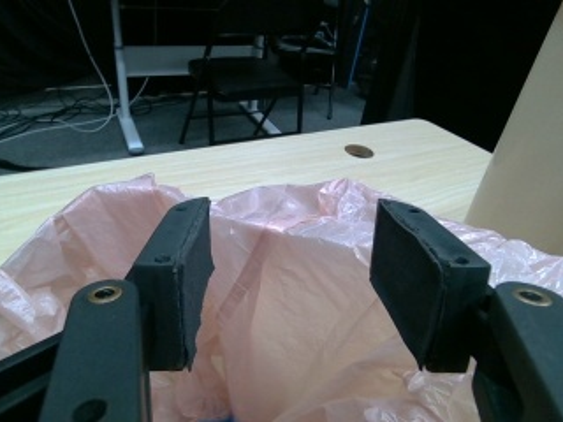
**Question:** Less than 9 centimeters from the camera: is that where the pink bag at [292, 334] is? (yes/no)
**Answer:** no

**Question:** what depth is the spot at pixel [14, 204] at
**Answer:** 42.2 centimeters

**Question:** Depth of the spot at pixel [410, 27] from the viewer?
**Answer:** 161.3 centimeters

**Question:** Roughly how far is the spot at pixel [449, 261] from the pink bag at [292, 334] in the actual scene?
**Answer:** 11.5 centimeters

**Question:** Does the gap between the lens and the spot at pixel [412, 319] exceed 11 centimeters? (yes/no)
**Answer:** no

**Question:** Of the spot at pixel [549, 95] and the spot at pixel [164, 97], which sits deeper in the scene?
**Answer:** the spot at pixel [164, 97]

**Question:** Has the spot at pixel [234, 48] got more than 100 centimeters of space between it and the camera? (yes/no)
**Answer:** yes

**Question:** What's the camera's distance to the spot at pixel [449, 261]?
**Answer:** 7.4 centimeters

